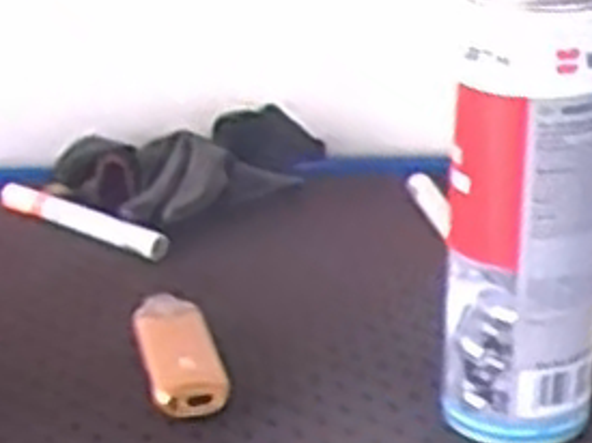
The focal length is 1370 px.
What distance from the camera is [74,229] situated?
0.842 metres

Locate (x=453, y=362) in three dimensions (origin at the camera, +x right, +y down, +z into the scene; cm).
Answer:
(6.9, 6.2, 60.7)

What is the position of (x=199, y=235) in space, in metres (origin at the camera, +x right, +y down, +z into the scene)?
(-0.060, 0.009, 0.839)

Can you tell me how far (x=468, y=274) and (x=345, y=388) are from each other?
0.102 metres

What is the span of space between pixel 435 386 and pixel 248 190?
0.267 m

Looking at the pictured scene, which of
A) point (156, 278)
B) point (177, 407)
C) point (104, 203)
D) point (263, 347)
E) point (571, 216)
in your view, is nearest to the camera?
point (571, 216)

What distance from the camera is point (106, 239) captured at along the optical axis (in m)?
0.813

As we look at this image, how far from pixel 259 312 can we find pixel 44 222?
0.623 ft

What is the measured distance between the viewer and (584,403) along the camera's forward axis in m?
0.604

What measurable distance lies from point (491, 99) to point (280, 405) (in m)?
0.177

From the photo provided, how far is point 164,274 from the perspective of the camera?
0.797m

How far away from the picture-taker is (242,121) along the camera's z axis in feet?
2.957

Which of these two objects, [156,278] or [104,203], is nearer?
[156,278]

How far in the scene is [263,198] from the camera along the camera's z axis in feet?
2.844

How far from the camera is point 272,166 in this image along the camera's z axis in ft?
3.004

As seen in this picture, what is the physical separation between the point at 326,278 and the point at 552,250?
22.6 cm

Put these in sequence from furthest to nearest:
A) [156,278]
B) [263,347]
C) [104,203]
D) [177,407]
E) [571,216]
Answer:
[104,203], [156,278], [263,347], [177,407], [571,216]

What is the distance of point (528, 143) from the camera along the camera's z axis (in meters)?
0.550

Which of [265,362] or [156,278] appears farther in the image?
[156,278]

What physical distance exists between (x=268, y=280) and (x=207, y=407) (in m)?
0.159

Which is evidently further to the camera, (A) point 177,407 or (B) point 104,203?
(B) point 104,203

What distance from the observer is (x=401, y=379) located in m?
0.669

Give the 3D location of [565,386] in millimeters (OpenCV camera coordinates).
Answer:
(116, 71, 595)
